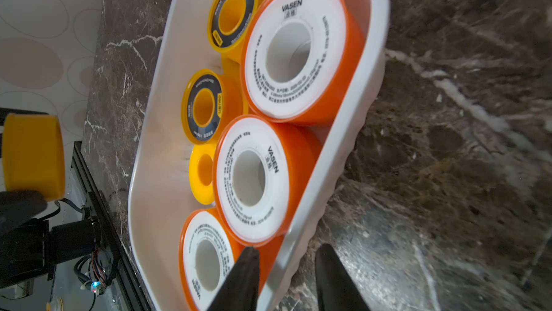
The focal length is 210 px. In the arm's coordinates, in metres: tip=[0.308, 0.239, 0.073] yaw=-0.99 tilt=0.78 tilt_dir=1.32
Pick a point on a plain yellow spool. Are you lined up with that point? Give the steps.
Plain yellow spool: at (202, 153)
Going straight down, the gripper lands at: (288, 255)
Gap right in the picture: about -0.120 m
Gap up in the picture: about 0.044 m
Picture right, in the arm's axes = (cos(yaw), sin(yaw)) = (cos(-0.99), sin(-0.99)) = (0.549, -0.836)
Picture up, in the arm's axes = (-sin(yaw), cos(yaw)) = (0.836, 0.549)
Move = gap right * picture right + gap up * picture up = -0.120 * (0.549, -0.836) + 0.044 * (0.836, 0.549) = (-0.029, 0.124) m
Target = tip + move = (0.308, 0.239) + (-0.029, 0.124) = (0.279, 0.363) m
Distance to move = sqrt((-0.029)^2 + 0.124^2) = 0.127 m
Lined up (within 0.02 m)? 0.127 >= 0.02, so no
